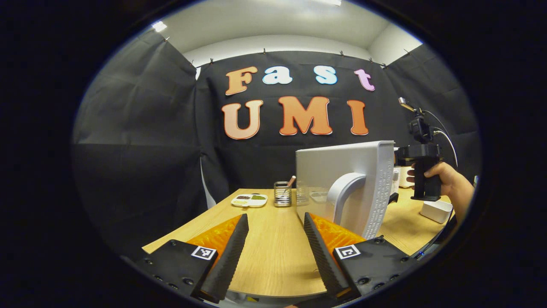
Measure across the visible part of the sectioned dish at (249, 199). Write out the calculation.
Real span ≈ 16.7 cm
Edges: (231, 200), (267, 200)
Span in pixels = 267 − 231 = 36 px
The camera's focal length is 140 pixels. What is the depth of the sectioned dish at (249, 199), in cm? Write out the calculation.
Depth = focal length × real span / span in pixels = 140 × 16.7 / 36 = 64.9 cm
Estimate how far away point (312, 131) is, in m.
0.883
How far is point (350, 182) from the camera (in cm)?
14.1
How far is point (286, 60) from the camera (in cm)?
92.6
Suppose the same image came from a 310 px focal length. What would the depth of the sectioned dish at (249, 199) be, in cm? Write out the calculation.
Depth = focal length × real span / span in pixels = 310 × 16.7 / 36 = 143.8 cm
